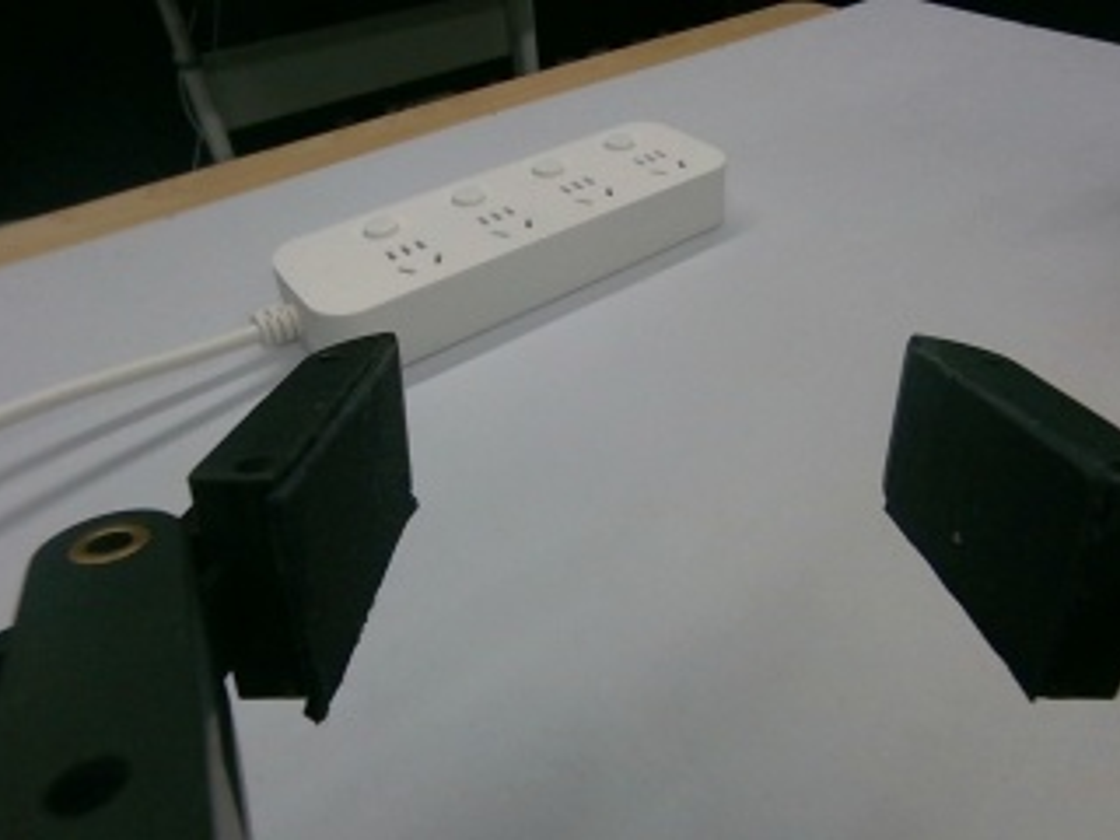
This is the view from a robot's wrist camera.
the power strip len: 20 cm
